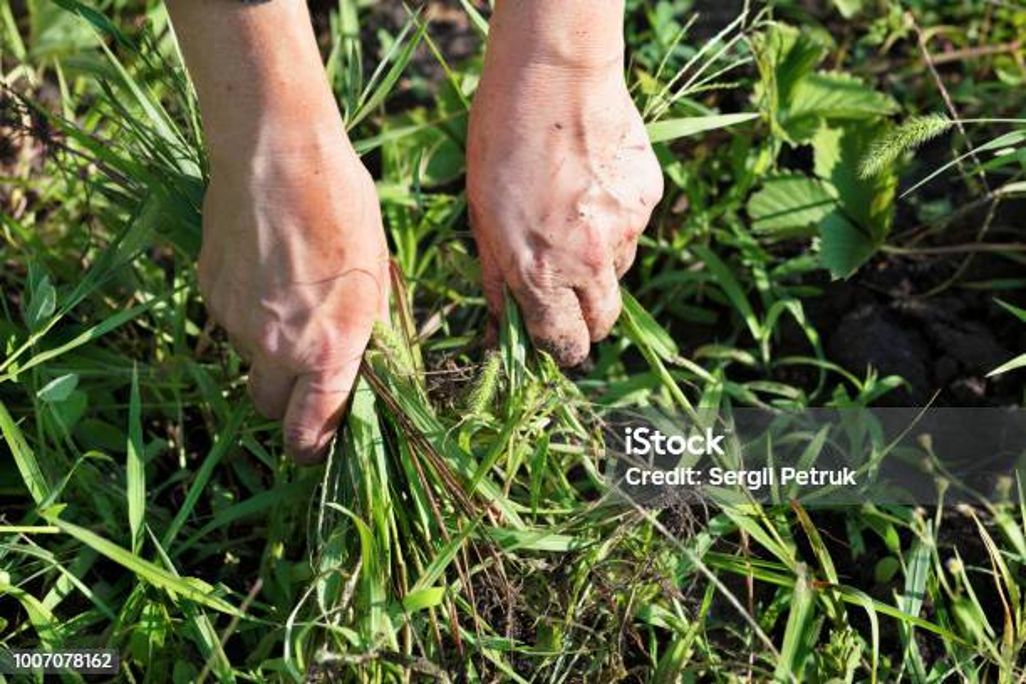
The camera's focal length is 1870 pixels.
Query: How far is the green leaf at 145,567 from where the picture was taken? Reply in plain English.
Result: I'd estimate 74.9 centimetres.
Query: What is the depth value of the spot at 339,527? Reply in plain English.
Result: Close to 77.4 centimetres.
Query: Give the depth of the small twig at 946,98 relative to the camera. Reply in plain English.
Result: Roughly 91.3 centimetres from the viewpoint.
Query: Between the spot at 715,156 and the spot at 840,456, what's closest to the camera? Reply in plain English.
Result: the spot at 840,456
